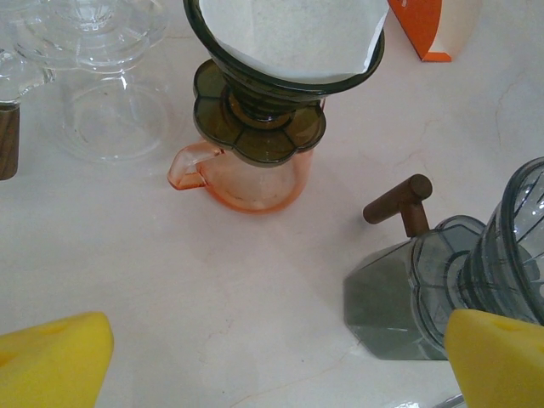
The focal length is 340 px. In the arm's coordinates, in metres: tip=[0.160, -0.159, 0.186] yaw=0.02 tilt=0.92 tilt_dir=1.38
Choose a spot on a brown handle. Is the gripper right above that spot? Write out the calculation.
Brown handle: pixel (8, 110)
Spot straight below the gripper: (218, 349)
Offset right in the picture ≈ -0.141 m
Offset up in the picture ≈ 0.130 m
Picture right, in the arm's axes = (cos(yaw), sin(yaw)) = (cos(0.02), sin(0.02)) = (1.000, 0.020)
Picture up, in the arm's axes = (-sin(yaw), cos(yaw)) = (-0.020, 1.000)
Move = offset right * picture right + offset up * picture up = -0.141 * (1.000, 0.020) + 0.130 * (-0.020, 1.000) = (-0.144, 0.127) m
Target = tip + move = (0.160, -0.159) + (-0.144, 0.127) = (0.016, -0.032) m
Distance to move = sqrt((-0.144)^2 + 0.127^2) = 0.192 m
Lined up (within 0.02 m)? 0.192 >= 0.02, so no
